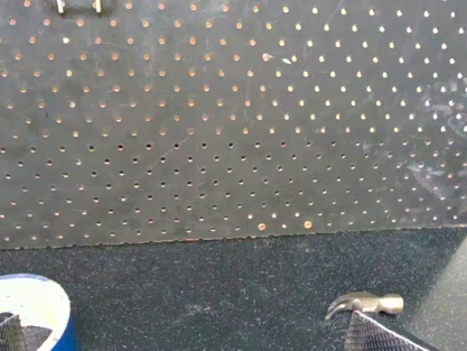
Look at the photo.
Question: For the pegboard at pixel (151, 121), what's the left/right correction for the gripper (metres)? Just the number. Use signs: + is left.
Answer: +0.036

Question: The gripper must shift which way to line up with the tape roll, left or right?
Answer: left

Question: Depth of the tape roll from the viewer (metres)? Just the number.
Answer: 0.268

